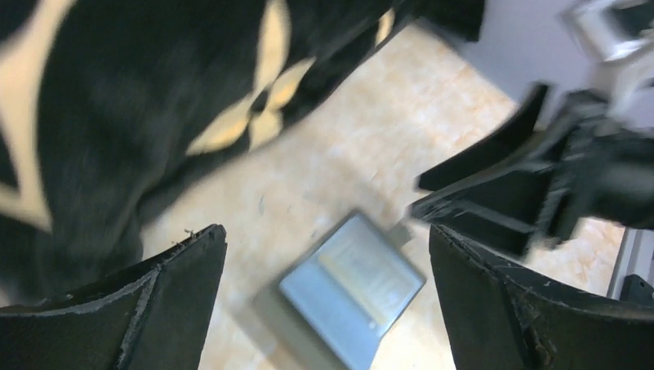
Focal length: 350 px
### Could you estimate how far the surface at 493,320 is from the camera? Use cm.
I'd estimate 9.1 centimetres.

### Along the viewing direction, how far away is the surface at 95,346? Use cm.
I'd estimate 6.6 centimetres.

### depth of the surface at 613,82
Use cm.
It's 17.5 centimetres away.

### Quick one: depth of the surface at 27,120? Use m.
It's about 0.166 metres away.

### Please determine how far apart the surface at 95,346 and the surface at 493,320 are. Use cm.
Approximately 9.1 centimetres.

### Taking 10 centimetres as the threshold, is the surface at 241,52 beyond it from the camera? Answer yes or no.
yes

